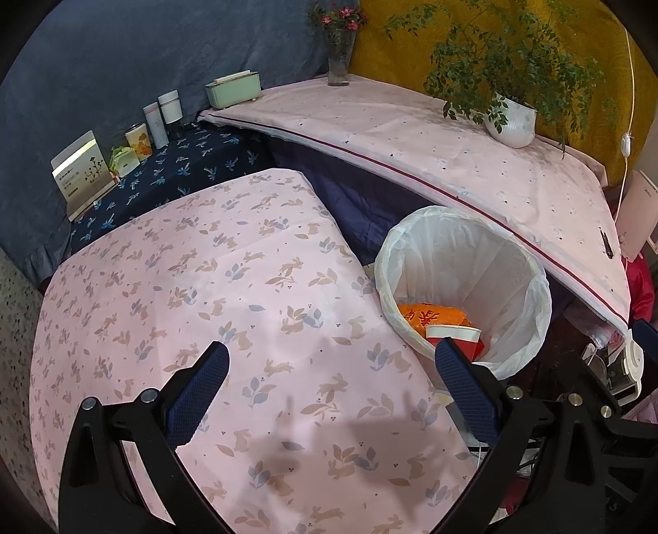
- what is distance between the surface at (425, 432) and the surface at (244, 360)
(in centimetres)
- 19.3 cm
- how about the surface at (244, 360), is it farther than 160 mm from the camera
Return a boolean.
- true
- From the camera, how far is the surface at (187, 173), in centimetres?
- 61.2 cm
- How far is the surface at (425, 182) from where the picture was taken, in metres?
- 0.385 m
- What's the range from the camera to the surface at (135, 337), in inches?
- 9.8 in
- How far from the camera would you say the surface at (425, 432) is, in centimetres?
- 18.5 cm
